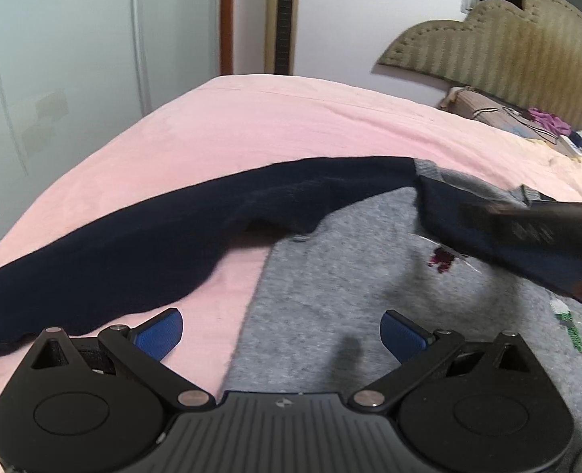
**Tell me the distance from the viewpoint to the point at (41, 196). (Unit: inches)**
10.7 inches.

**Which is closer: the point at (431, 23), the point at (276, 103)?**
The point at (276, 103), by the look of it.

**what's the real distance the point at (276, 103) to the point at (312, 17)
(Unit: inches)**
Looks like 42.0 inches.

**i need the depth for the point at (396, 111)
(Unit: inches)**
Its depth is about 21.7 inches.

